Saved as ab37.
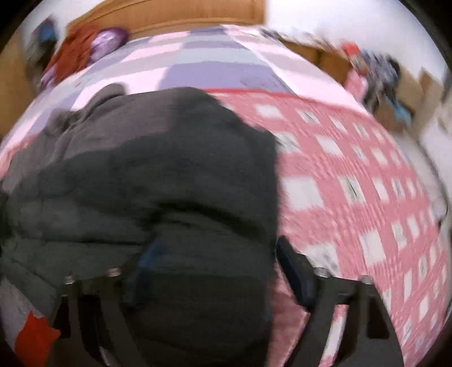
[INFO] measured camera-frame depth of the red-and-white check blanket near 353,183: 19.1cm
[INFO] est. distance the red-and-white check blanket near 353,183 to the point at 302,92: 28.3cm
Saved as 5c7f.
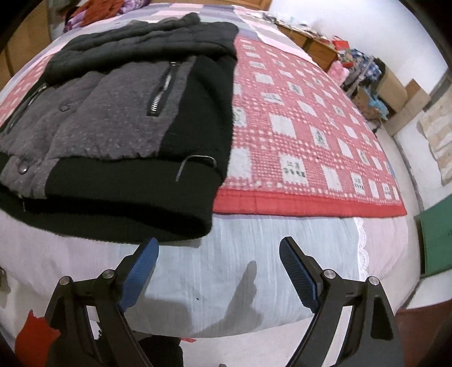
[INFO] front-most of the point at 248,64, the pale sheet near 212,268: the pale sheet near 212,268
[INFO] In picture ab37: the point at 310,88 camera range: 37.2cm
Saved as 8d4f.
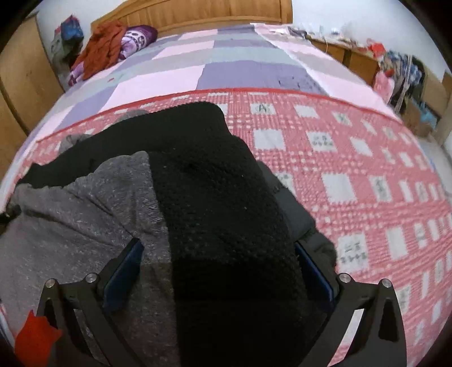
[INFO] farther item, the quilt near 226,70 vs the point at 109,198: the quilt near 226,70
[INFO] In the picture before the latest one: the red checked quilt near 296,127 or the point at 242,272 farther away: the red checked quilt near 296,127
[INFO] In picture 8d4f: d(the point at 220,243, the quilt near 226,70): 48.1cm
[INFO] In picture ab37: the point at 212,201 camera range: 11.5cm
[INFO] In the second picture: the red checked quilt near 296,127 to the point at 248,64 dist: 22.4cm
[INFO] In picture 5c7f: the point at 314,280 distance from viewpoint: 6.5cm
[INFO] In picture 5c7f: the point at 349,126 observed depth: 33.6cm
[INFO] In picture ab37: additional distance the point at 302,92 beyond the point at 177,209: 22.6cm
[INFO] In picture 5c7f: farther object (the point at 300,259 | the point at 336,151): the point at 336,151
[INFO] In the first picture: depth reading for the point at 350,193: 18.2cm
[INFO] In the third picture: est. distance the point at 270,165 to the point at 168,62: 65.2cm
